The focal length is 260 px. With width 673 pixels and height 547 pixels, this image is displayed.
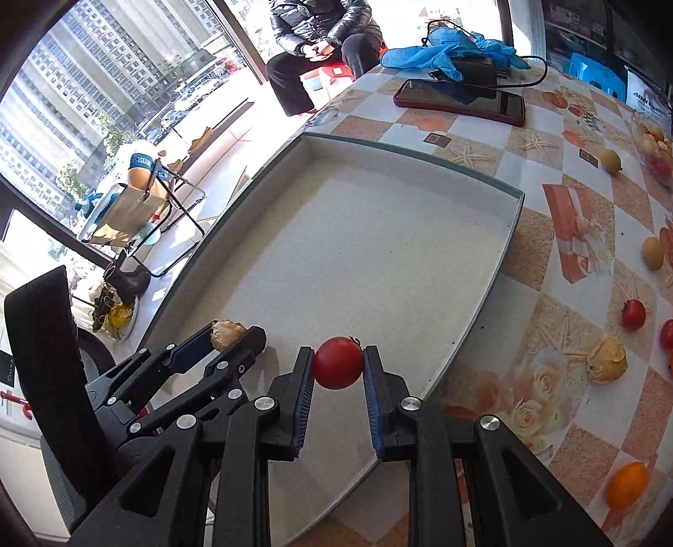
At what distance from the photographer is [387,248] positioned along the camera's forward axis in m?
0.183

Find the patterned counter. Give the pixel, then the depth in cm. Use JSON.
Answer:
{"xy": [559, 319], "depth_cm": 12.3}

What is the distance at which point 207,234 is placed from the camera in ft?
0.655

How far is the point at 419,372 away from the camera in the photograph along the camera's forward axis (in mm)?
144

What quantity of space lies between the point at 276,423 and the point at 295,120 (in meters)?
1.695

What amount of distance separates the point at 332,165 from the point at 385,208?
0.084m

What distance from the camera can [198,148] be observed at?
1358 mm

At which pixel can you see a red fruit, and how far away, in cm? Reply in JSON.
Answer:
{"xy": [338, 362], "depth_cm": 11.0}

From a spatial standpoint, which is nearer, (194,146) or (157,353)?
(157,353)

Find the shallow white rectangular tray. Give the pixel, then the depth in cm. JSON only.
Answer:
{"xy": [420, 235], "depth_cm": 17.8}

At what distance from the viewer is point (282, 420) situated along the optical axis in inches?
2.89

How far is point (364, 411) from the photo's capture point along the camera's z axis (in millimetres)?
144

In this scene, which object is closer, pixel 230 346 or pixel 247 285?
pixel 230 346

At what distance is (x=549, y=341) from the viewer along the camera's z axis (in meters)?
0.122

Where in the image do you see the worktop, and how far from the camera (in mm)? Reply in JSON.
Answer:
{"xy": [547, 269], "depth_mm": 138}

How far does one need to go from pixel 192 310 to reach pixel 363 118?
28.3 cm

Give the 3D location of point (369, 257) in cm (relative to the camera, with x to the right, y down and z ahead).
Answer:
(2.1, -2.2, 18.5)

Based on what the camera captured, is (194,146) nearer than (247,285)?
No

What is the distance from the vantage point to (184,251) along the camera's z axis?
119.3cm

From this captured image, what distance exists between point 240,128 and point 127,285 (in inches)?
50.82

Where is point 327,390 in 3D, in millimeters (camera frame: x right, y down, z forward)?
(-8, 65, 156)
